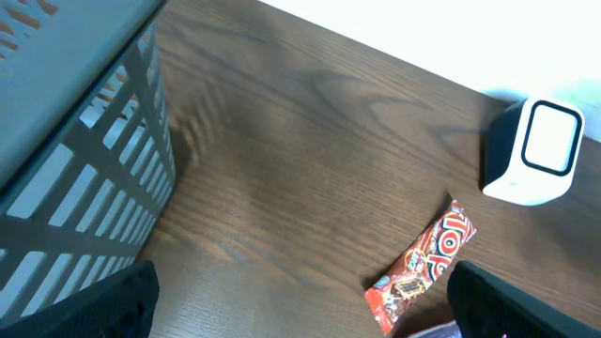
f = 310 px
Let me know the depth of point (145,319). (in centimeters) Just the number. 8.9
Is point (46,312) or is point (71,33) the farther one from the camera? point (71,33)
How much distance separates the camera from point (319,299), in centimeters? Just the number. 33.2
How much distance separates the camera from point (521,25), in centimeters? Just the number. 36.2
